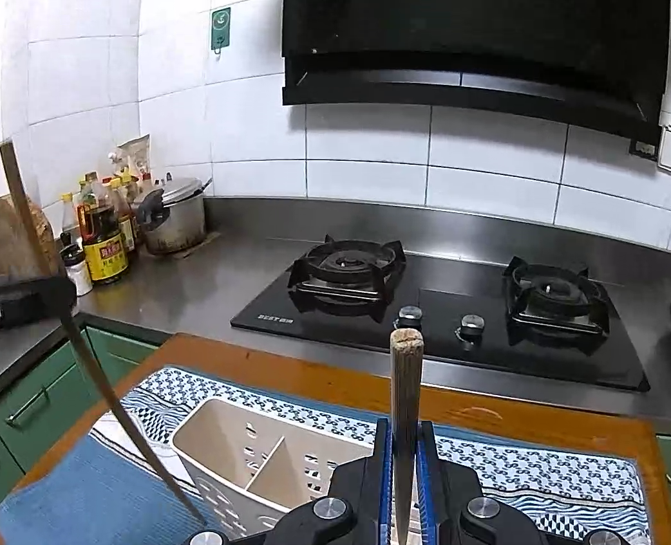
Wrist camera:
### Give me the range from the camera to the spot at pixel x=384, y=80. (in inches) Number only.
33.6

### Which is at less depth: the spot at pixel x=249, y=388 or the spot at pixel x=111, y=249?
spot at pixel x=249, y=388

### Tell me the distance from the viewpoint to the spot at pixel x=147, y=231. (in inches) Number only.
41.0

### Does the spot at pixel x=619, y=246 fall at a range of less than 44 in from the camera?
Yes

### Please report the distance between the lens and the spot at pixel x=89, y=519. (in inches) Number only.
12.1

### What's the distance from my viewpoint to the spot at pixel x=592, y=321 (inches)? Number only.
24.7

